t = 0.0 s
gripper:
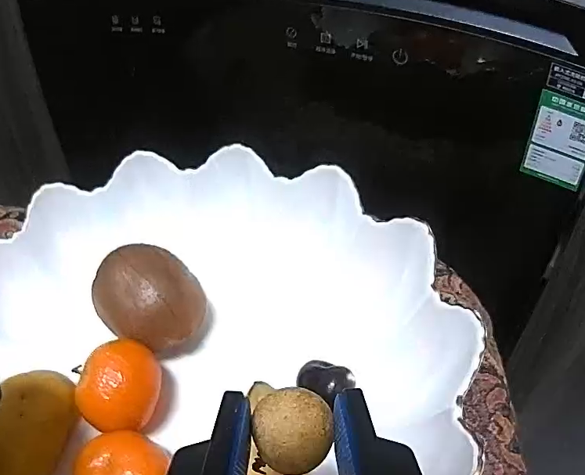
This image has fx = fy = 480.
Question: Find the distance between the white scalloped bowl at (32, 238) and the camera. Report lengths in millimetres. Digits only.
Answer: 266

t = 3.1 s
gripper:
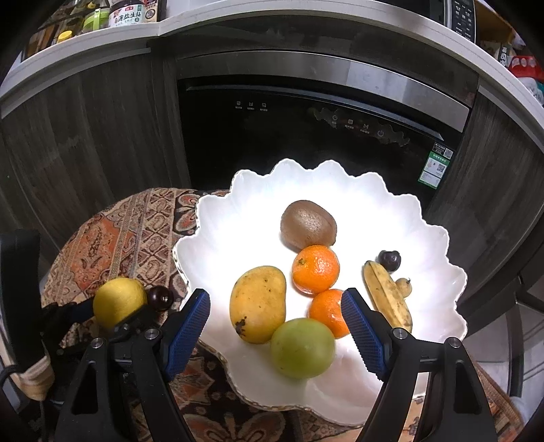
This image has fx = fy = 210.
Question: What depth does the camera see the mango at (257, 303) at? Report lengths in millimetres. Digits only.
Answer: 156

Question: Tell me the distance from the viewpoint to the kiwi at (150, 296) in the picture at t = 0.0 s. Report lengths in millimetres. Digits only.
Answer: 231

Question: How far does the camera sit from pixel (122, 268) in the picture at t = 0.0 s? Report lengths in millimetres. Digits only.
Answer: 239

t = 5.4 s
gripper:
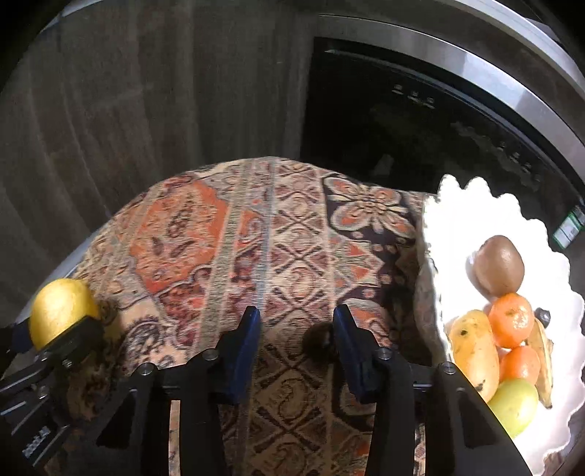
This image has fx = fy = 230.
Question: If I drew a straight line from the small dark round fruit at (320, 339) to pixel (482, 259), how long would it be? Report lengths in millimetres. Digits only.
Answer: 158

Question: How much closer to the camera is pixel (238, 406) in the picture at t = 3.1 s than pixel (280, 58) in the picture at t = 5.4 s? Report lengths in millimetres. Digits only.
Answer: 178

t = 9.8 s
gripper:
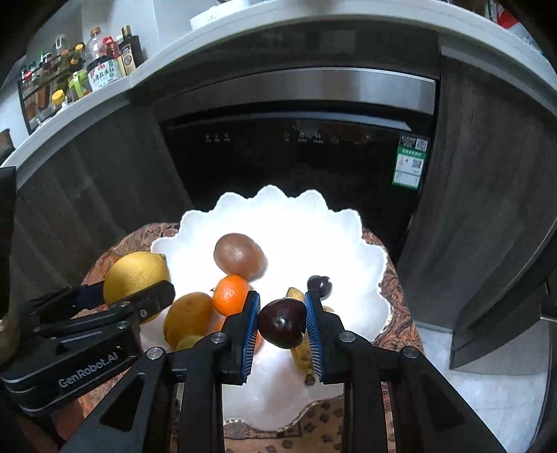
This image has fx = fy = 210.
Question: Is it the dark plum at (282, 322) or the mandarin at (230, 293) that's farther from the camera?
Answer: mandarin

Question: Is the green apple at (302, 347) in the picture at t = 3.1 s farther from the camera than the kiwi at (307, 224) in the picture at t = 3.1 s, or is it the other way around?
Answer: kiwi

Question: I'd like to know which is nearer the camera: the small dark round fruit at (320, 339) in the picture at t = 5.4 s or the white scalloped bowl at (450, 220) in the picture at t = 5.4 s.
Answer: small dark round fruit

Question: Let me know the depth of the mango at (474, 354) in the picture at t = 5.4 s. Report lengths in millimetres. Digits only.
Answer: 92

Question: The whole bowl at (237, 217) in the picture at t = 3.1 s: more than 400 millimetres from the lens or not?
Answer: No.

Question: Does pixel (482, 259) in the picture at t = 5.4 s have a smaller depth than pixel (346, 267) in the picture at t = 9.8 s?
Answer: Yes.

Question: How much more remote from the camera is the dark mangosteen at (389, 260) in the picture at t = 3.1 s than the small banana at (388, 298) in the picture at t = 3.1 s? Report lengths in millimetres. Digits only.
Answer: 37

